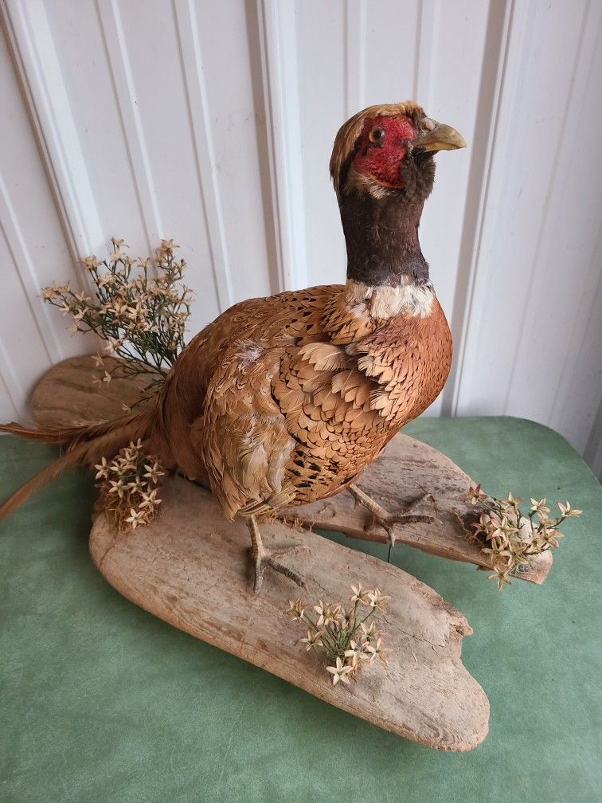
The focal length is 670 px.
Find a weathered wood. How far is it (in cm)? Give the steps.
Location: (331, 513)
Endpoints: (38, 385), (548, 554)
Apparent size = √((548 − 38)² + (554 − 385)²) = 537 px
Physical size ≈ 48.9 cm
Depth = focal length × physical size / apparent size = 670 × 48.9 / 537 = 61.0 cm
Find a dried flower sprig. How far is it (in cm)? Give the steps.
Location: (131, 311)
Endpoints: (111, 240), (162, 381)
Apparent size = √((162 − 111)² + (381 − 240)²) = 150 px
Physical size ≈ 14.7 cm
Depth = focal length × physical size / apparent size = 670 × 14.7 / 150 = 65.7 cm
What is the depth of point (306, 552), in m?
0.553
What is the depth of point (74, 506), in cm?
67.2
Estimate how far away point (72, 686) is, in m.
0.518
